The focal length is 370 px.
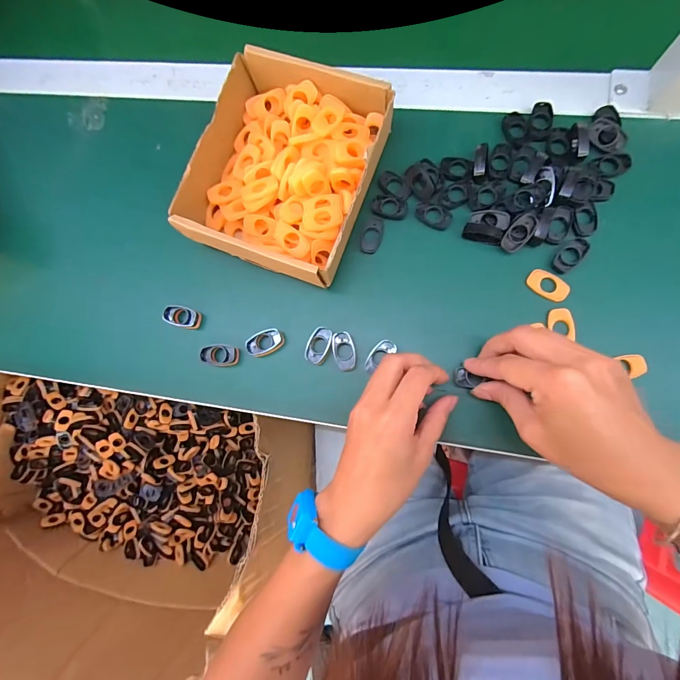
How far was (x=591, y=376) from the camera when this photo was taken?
217mm

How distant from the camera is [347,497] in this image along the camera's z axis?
10.29 inches

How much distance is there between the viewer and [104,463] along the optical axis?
58.7cm

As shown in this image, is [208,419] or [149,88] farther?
[208,419]

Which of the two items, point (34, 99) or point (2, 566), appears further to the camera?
point (2, 566)

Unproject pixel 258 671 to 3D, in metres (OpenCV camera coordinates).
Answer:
(-0.058, 0.236, 0.262)

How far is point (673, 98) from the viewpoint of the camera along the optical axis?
0.30m

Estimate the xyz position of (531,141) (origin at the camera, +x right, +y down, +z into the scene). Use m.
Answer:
(0.165, -0.171, 0.318)

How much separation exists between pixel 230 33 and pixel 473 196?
75.3cm

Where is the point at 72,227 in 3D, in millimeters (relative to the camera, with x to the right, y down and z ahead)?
(-276, -116, 382)

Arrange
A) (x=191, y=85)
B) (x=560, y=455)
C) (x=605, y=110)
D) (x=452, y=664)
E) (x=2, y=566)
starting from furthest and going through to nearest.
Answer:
(x=2, y=566) > (x=191, y=85) > (x=605, y=110) > (x=560, y=455) > (x=452, y=664)

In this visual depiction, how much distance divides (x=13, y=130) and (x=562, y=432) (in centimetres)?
58.7

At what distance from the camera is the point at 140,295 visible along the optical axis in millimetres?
369

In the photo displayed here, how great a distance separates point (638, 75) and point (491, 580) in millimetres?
454

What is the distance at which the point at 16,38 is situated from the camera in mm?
546

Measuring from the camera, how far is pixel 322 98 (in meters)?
0.32

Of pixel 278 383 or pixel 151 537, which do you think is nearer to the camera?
pixel 278 383

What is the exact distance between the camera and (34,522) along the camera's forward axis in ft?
2.00

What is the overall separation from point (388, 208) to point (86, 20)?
2.242 feet

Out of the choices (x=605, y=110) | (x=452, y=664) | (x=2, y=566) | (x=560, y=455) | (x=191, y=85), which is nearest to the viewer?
(x=452, y=664)

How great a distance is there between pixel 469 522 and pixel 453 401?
19.7 cm

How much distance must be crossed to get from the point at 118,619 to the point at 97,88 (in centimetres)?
67.1

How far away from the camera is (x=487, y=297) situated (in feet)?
1.05
